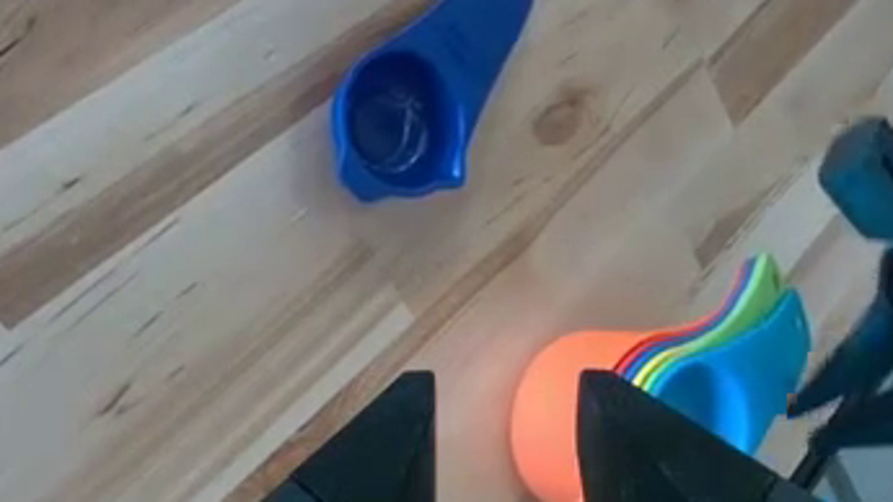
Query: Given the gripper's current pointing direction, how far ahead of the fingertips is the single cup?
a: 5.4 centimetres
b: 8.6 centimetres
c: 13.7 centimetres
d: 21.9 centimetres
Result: d
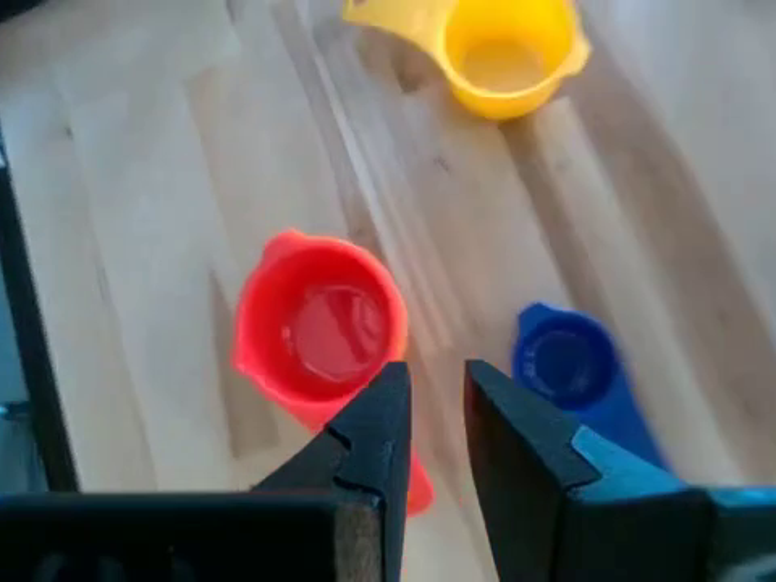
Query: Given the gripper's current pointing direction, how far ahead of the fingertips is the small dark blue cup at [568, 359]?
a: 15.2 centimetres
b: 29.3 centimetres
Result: a
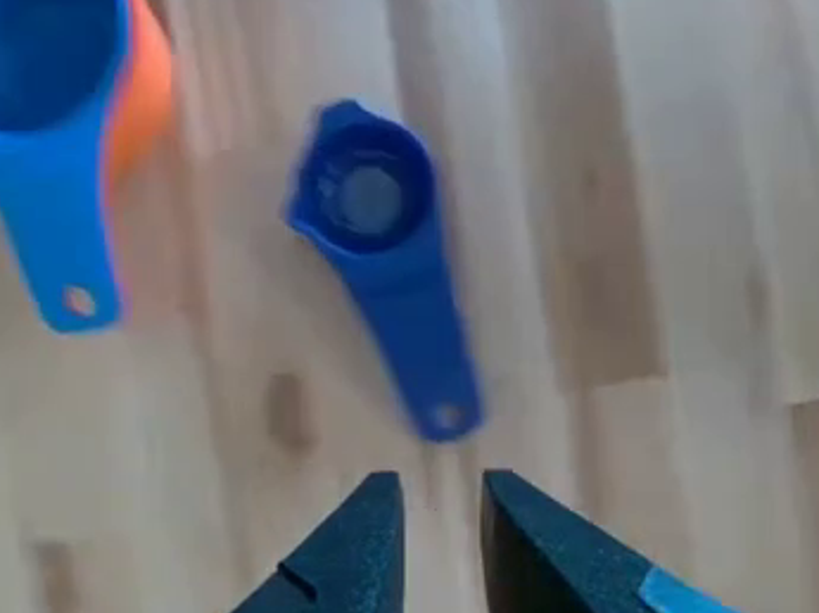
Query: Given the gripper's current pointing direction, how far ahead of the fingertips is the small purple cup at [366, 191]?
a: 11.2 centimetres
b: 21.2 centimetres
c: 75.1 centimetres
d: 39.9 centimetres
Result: b
